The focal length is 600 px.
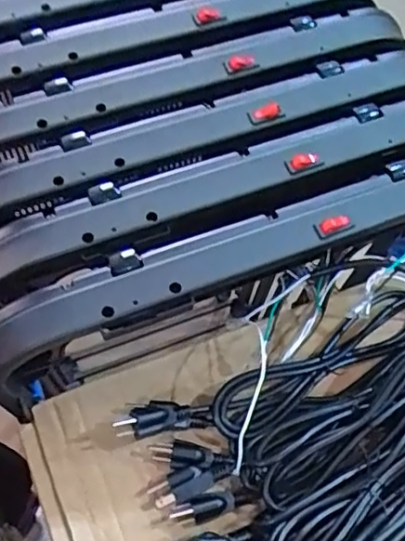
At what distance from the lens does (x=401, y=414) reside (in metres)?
0.502

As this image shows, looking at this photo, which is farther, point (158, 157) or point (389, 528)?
point (158, 157)

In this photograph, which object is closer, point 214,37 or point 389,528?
point 389,528

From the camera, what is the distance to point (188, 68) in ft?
1.873

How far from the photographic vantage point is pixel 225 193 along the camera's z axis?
490 mm

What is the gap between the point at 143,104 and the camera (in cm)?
54.4

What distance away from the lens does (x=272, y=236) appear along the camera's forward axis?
0.465 metres

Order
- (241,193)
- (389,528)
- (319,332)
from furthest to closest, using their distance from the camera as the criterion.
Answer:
(319,332) → (241,193) → (389,528)

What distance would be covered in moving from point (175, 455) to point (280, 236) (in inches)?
7.94

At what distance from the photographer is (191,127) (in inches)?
20.99

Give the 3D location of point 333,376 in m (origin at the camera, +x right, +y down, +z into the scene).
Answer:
(0.120, 0.097, 0.541)

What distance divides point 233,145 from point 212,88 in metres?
0.073

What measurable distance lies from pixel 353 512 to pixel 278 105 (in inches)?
13.51

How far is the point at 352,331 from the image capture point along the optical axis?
1.840 feet

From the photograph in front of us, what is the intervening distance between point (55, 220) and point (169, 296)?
0.111m

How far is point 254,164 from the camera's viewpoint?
1.653 feet

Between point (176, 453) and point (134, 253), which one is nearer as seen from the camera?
point (134, 253)

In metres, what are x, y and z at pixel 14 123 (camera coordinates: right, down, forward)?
(-0.157, -0.122, 0.535)

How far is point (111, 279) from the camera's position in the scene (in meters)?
0.440

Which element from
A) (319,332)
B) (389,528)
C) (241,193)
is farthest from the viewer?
(319,332)

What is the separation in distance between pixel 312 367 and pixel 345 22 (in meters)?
0.326

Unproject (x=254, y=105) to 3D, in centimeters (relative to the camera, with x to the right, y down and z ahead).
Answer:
(4.5, -14.0, 53.7)

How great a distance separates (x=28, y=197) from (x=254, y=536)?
1.070 ft
